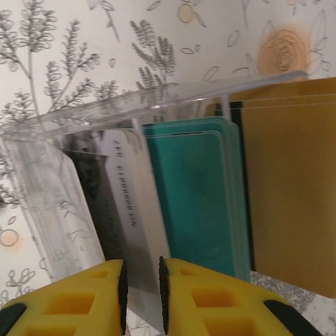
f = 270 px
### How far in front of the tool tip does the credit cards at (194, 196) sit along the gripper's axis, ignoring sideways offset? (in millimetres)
approximately 23 mm

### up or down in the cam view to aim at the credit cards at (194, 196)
up

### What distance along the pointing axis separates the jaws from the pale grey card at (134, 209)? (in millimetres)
approximately 14 mm

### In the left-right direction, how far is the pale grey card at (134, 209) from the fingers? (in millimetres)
3 mm left

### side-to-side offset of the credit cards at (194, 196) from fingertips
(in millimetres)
20 mm right

